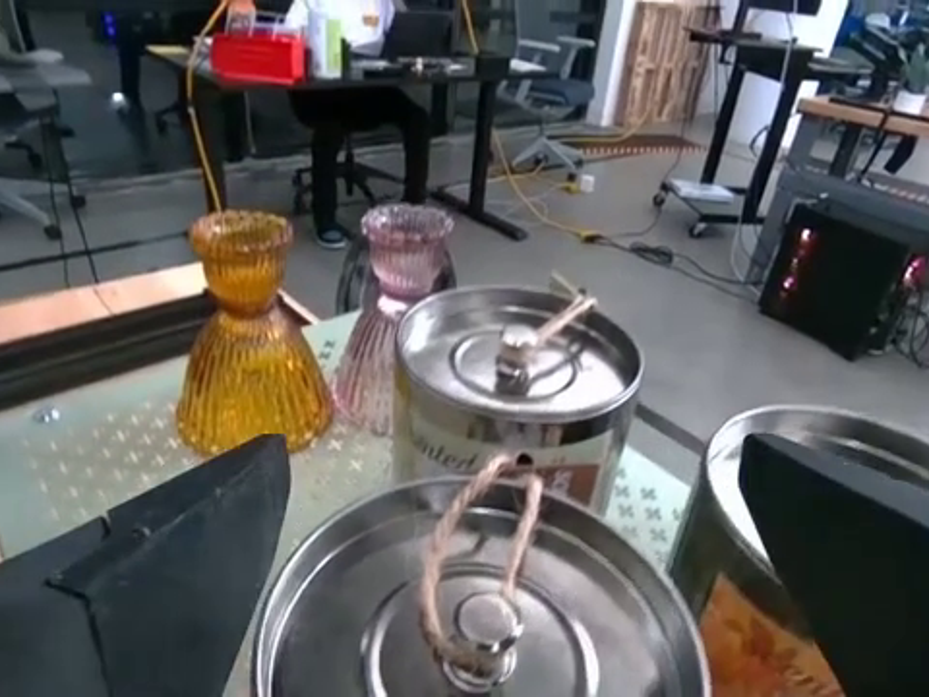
### How far to the side of the end effector does the orange-red label located at <769, 665> lie in inches?
Right 2 inches.

### What's the distance between the gripper's fingertips and the metal tin located at <554, 415> in inches?
Around 2 inches.

